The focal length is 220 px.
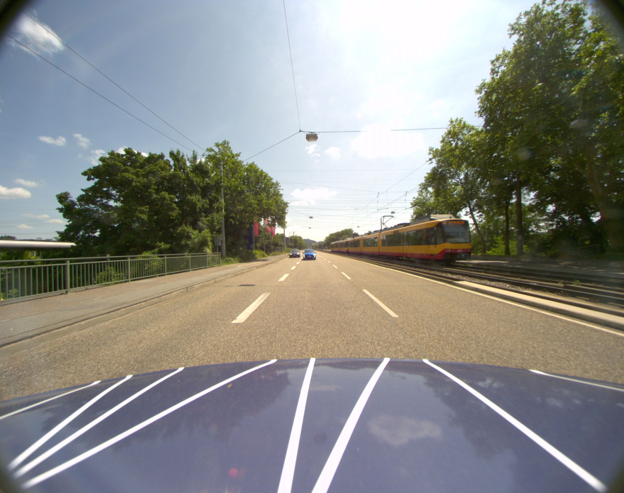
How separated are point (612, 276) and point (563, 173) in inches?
732

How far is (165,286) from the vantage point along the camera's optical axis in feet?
31.2

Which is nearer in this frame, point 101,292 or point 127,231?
point 101,292

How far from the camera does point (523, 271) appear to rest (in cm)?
1209

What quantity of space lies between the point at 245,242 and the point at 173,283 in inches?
820

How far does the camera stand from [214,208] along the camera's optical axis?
70.6 ft

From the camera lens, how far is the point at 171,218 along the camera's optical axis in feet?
59.0

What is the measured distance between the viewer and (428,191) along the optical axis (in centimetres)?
3923

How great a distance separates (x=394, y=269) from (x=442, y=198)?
27004 mm

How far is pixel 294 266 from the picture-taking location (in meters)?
20.5

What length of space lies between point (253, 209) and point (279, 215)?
4.16m

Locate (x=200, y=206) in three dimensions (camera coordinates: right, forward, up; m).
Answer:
(-10.17, 19.82, 3.83)

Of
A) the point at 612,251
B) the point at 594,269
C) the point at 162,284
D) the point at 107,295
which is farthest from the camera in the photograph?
the point at 612,251

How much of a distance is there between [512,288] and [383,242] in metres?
19.0

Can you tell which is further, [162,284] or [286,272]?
[286,272]

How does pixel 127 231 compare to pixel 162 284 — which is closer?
pixel 162 284

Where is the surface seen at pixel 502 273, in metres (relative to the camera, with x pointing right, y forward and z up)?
(10.75, 12.47, -1.40)

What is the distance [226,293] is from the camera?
8467 millimetres

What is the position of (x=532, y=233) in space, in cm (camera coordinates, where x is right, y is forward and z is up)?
(4258, 4258, 294)

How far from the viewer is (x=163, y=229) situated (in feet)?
68.2

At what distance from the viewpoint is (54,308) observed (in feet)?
20.0

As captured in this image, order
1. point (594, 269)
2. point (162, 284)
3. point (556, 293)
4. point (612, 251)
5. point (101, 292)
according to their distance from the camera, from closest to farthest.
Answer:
point (556, 293)
point (101, 292)
point (162, 284)
point (594, 269)
point (612, 251)

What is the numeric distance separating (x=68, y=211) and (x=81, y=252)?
169 inches
